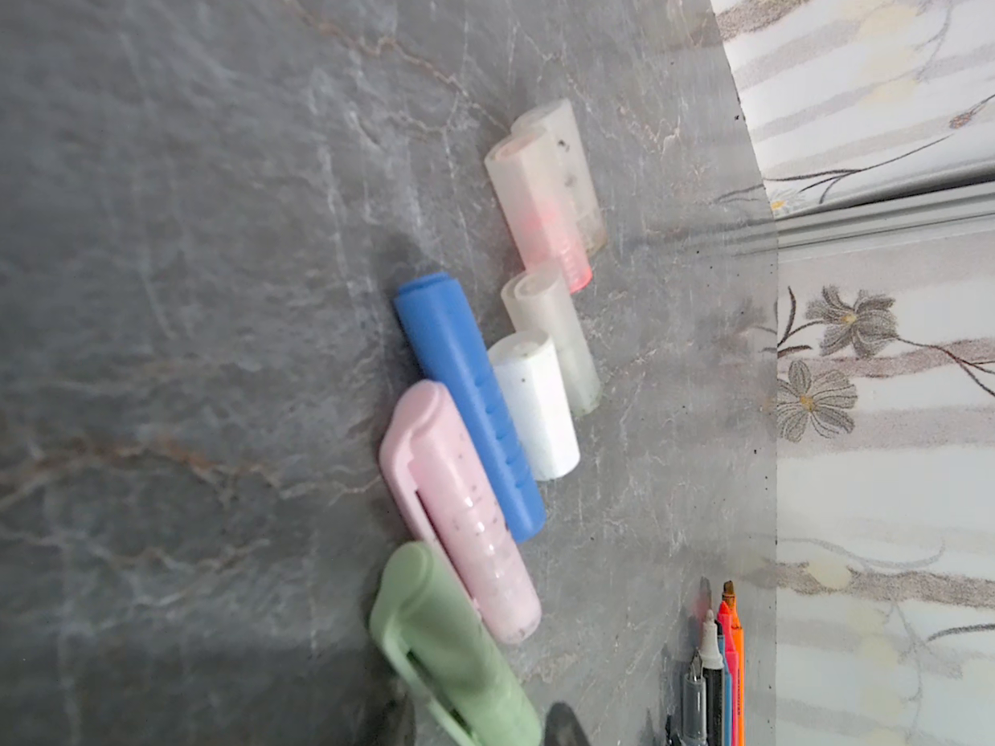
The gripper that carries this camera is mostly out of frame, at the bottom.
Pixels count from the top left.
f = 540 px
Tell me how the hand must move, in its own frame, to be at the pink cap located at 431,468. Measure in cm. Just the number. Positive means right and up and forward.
(-0.7, 3.9, 1.7)
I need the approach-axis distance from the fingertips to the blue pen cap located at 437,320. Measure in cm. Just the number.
2.8
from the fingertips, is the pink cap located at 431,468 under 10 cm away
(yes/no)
Yes.
